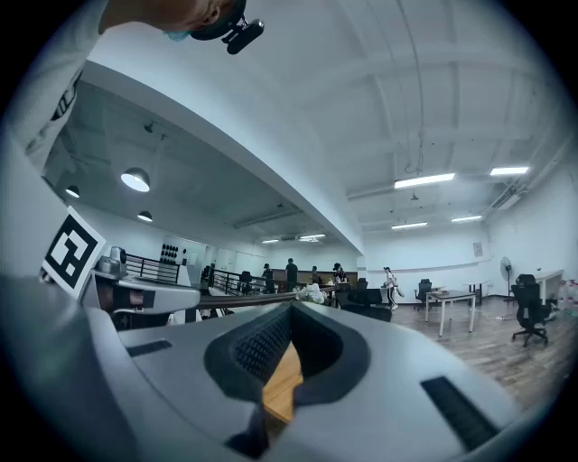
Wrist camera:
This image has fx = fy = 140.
Question: Which object has the greater depth, pixel (341, 206) or pixel (377, 222)? Format: JSON
Answer: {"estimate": "pixel (377, 222)"}

Question: Give the 3D distance separating pixel (335, 234) and pixel (312, 243). Measure in m. Format: JSON
Answer: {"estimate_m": 3.46}

Question: Pixel (327, 188) and pixel (236, 244): which of them is farther from the lens? Format: JSON
Answer: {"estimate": "pixel (236, 244)"}

